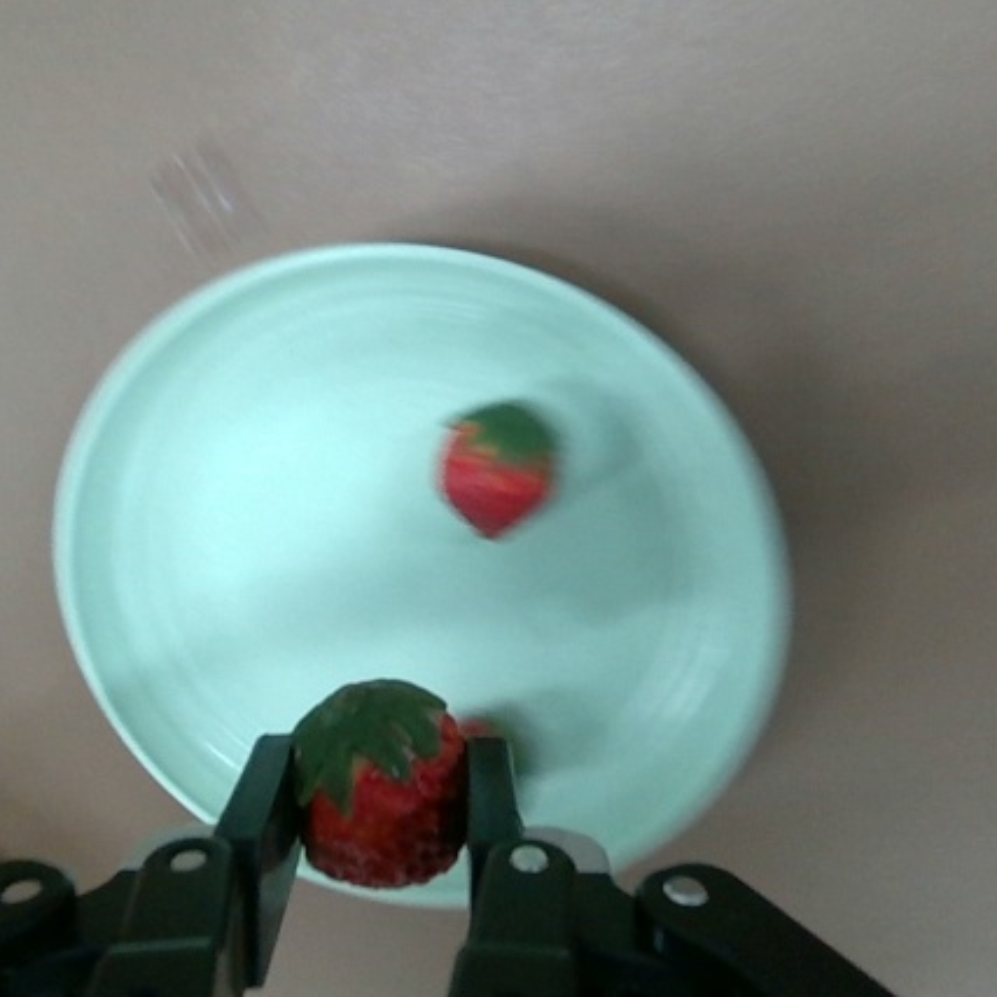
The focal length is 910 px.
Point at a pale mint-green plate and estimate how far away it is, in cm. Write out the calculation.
Pixel: (246, 510)
Endpoints: (57, 504), (788, 587)
Span in pixels = √((788 − 57)² + (587 − 504)²) = 736 px
Physical span ≈ 19.5 cm
Distance = focal length × physical span / span in pixels = 910 × 19.5 / 736 = 24.1 cm
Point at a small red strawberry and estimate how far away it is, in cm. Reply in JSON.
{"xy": [379, 795], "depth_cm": 13.6}
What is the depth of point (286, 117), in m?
0.234
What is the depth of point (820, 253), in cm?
22.5
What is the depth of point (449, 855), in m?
0.141
